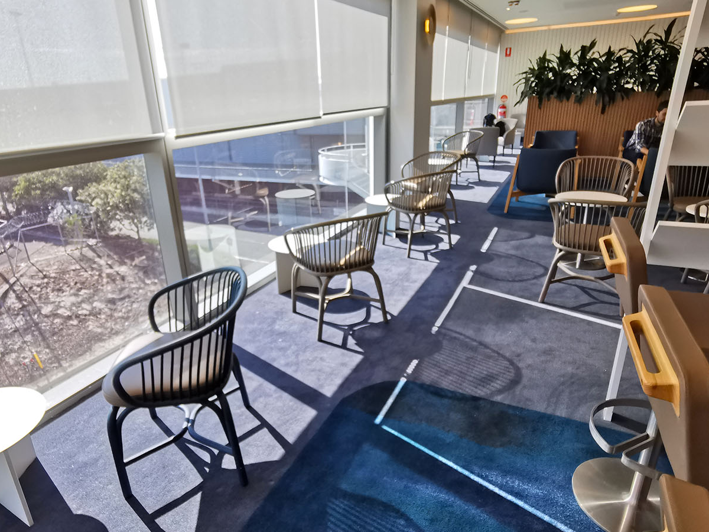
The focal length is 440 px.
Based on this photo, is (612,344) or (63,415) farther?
(612,344)

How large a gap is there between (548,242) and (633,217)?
1.42m

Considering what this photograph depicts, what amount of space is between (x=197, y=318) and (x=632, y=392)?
6.96 feet

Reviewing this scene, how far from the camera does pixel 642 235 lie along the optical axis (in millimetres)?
1817

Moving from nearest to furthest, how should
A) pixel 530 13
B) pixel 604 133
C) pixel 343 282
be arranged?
1. pixel 343 282
2. pixel 604 133
3. pixel 530 13

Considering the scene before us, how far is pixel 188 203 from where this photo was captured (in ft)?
8.70

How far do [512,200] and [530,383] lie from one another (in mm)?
4181

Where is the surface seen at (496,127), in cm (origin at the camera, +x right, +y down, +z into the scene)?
(235, -232, 750)

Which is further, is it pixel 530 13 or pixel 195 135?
pixel 530 13

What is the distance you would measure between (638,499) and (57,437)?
2.35m

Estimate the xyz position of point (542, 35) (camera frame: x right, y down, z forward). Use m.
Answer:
(4.25, -5.25, 10.24)

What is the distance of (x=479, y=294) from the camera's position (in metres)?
3.29

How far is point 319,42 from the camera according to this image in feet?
11.1

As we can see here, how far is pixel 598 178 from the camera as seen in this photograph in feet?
15.2

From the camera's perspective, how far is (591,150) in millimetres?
6098

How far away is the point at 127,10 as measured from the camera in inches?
77.9

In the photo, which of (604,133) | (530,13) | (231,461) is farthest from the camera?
(530,13)

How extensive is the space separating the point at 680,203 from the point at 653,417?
116 inches

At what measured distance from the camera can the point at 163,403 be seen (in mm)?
1497

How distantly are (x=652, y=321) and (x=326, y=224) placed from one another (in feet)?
6.16

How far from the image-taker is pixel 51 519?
5.07 feet

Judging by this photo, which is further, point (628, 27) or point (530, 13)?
point (628, 27)

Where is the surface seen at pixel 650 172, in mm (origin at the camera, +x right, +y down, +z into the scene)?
(2838, -904, 4407)
